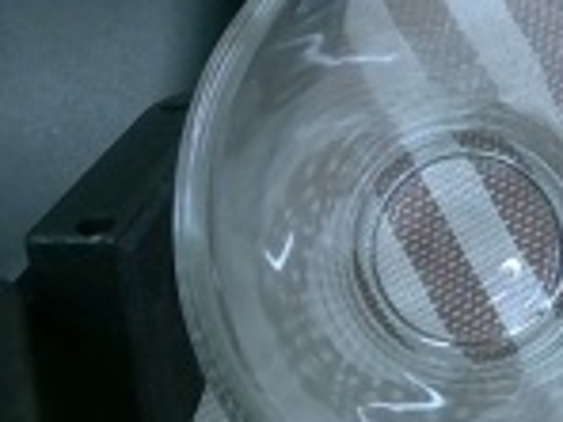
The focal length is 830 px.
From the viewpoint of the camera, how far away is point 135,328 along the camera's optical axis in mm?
79

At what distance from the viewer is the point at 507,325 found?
16.7 centimetres

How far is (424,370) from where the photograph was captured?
16.7 cm

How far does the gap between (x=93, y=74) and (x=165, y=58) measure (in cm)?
1.6

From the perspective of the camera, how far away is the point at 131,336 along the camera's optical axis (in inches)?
3.09

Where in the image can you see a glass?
(526, 230)

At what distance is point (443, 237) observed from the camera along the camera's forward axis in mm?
170

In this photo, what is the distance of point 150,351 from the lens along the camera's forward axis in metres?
0.081

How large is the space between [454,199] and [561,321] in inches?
1.29

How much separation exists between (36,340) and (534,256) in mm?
116

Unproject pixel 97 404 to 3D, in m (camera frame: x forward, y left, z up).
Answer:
(0.082, 0.016, -0.017)

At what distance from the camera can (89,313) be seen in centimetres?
7.8

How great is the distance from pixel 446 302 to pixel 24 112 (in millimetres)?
98

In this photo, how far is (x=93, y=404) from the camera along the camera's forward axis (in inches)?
3.24

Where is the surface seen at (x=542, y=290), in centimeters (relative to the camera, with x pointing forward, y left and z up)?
(16.6, -5.3, -1.7)
